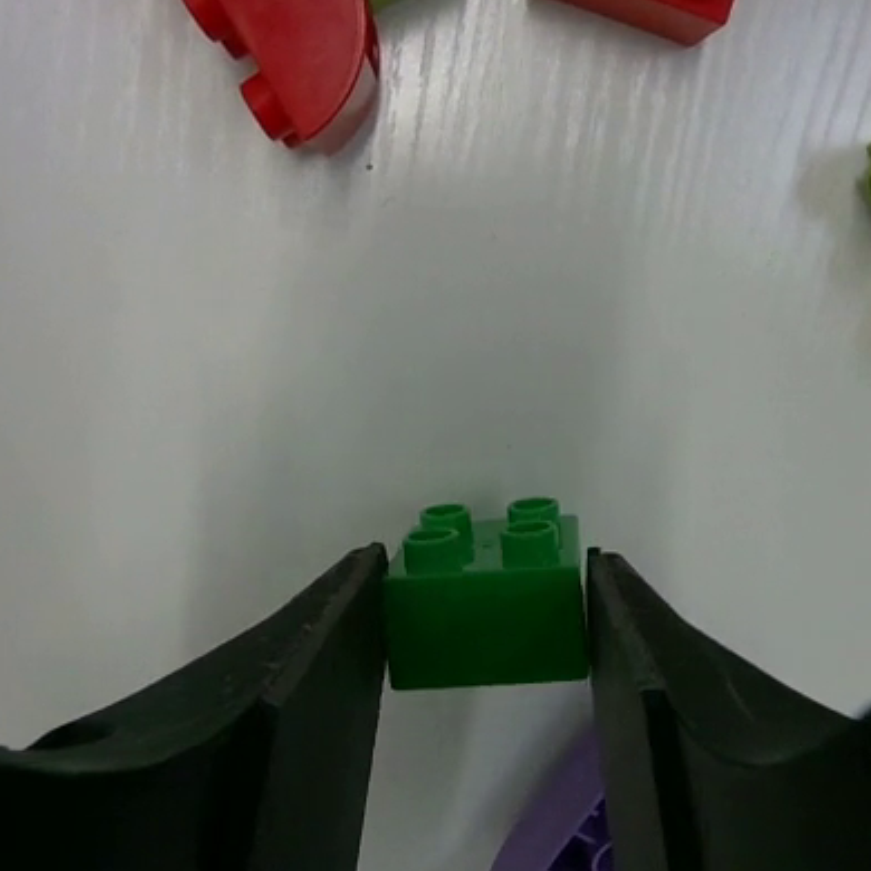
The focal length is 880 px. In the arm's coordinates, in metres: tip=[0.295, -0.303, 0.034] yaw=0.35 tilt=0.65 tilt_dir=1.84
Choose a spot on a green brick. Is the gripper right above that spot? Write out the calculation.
Green brick: at (487, 628)
Where the gripper would land: (484, 570)
Offset right in the picture: about 0.000 m
Offset up in the picture: about -0.005 m
Picture right, in the arm's axes = (cos(yaw), sin(yaw)) = (cos(0.35), sin(0.35)) = (0.939, 0.343)
Picture up, in the arm's axes = (-sin(yaw), cos(yaw)) = (-0.343, 0.939)
Move = offset right * picture right + offset up * picture up = 0.000 * (0.939, 0.343) + (-0.005) * (-0.343, 0.939) = (0.002, -0.005) m
New position = tip + move = (0.295, -0.303) + (0.002, -0.005) = (0.297, -0.308) m
Distance to move = sqrt(0.002^2 + (-0.005)^2) = 0.005 m
Lined up (within 0.02 m)? 0.005 < 0.02, so yes
